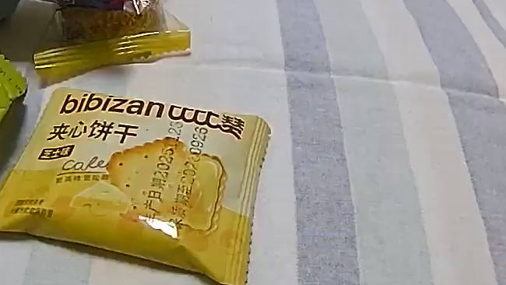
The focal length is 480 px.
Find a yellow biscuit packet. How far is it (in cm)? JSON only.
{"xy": [128, 175], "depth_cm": 12.8}
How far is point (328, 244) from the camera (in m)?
0.13
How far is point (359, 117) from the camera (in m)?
0.15
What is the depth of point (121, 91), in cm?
16.1
